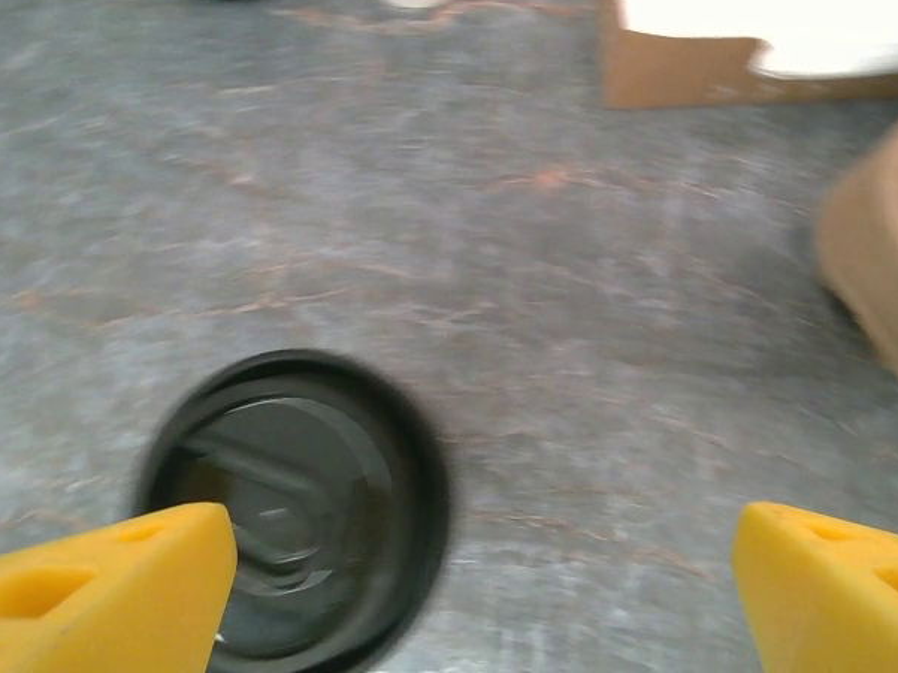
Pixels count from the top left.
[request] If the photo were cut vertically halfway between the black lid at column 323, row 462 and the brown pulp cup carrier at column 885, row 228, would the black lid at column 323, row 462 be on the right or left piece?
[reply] left
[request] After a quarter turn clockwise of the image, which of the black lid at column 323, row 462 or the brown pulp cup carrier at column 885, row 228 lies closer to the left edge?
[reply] the black lid
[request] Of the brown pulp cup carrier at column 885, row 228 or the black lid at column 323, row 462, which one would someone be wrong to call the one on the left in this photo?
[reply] the brown pulp cup carrier
